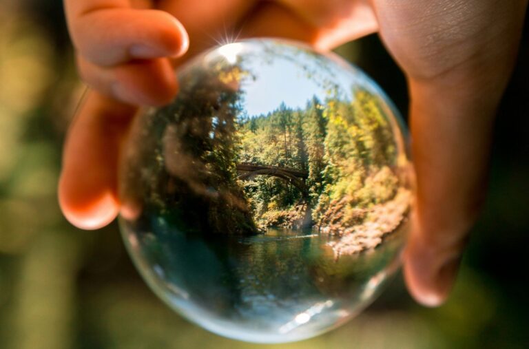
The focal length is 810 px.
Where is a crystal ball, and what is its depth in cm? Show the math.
Pixel: (268, 192)
Edge pixels: (224, 334), (307, 47)
Apparent size = √((307 - 224)² + (334 - 47)²) = 299 px
Physical size ≈ 8.0 cm
Distance from the camera = focal length × physical size / apparent size = 810 × 8.0 / 299 = 21.7 cm
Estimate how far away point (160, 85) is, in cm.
23.4
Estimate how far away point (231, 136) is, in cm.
21.1
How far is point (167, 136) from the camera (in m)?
0.221
